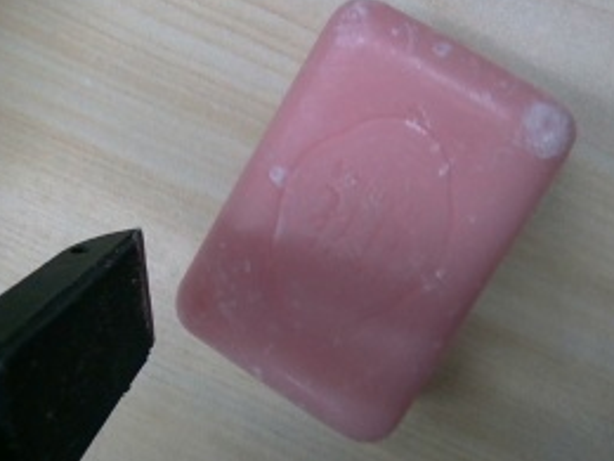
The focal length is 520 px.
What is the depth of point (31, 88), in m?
0.14
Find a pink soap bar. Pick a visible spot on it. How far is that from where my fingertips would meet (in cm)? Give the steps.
Where the fingertips would meet: at (393, 244), depth ≈ 11.2 cm
Pink soap bar: at (374, 216), depth ≈ 9.4 cm
Forward = object depth − fingertip depth = 9.4 − 11.2 = -1.8 cm
Right of the fingertips ≈ -0.5 cm
Down from the fingertips ≈ -0.6 cm
Straight-line distance = √(forward² + right² + down²) = √((-1.8)² + (-0.5)² + (-0.6)²) = 2.0 cm
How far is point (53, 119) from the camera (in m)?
0.14
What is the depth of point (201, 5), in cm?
12.9
